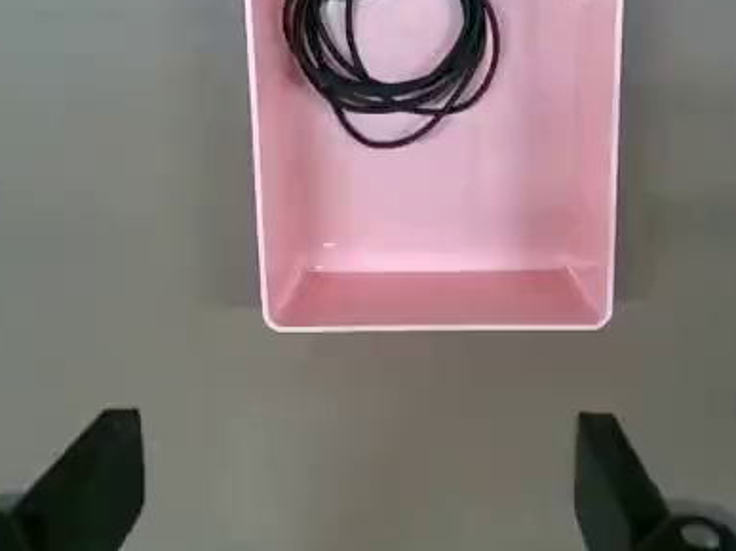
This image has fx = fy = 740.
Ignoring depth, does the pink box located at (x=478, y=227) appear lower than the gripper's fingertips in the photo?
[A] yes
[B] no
B
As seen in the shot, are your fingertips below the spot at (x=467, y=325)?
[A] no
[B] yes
B
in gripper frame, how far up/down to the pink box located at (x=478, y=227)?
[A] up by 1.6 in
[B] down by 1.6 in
B
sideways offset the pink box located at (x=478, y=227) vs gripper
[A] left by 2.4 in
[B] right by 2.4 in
B
